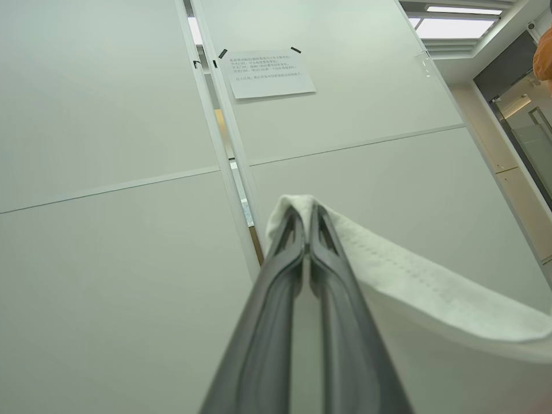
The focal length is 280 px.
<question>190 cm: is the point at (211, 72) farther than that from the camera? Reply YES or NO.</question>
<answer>NO.</answer>
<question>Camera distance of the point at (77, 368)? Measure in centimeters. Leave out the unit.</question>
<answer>63.3</answer>
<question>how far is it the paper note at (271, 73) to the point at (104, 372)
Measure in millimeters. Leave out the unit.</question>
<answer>1025</answer>
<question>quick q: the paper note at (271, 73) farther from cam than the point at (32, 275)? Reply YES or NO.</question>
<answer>YES.</answer>
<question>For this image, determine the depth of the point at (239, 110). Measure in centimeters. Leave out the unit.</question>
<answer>95.4</answer>
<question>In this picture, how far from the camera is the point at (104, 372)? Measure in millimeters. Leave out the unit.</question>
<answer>641</answer>
